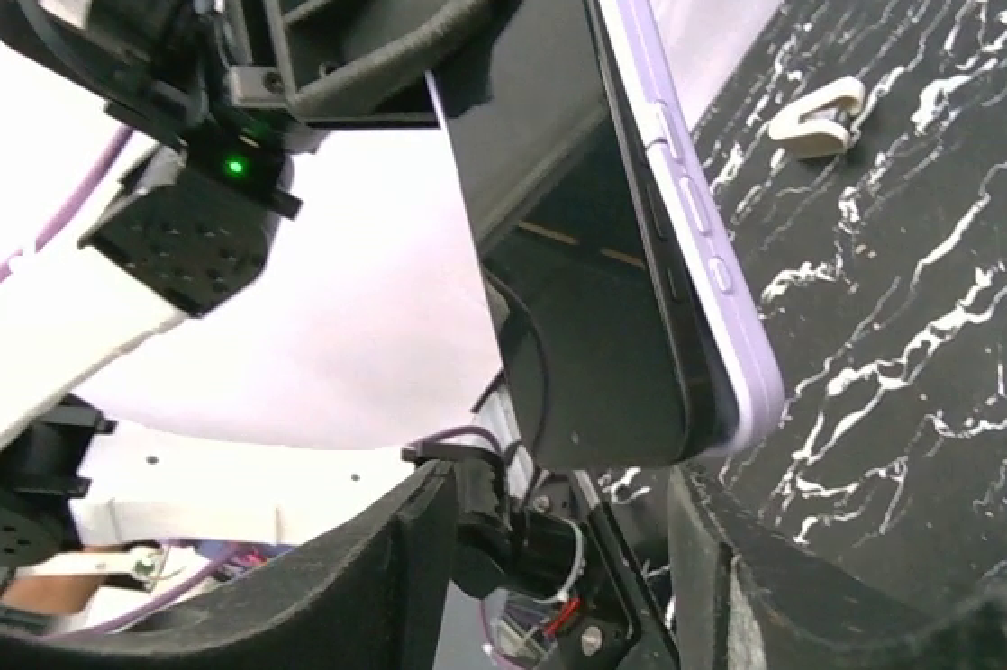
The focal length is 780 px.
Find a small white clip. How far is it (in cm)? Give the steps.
Location: (818, 125)
Edge pixels: (781, 145), (871, 100)
Apparent span = √((871 - 781)² + (145 - 100)²) = 101 px
Real span ≈ 6.6 cm
Distance = focal length × real span / apparent span = 780 × 6.6 / 101 = 51.0 cm
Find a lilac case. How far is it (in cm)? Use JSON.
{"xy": [633, 31], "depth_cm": 14.2}
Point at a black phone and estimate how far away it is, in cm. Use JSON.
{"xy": [562, 202], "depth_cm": 16.5}
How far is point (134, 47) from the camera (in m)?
0.270
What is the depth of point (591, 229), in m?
0.158
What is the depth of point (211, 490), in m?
0.472
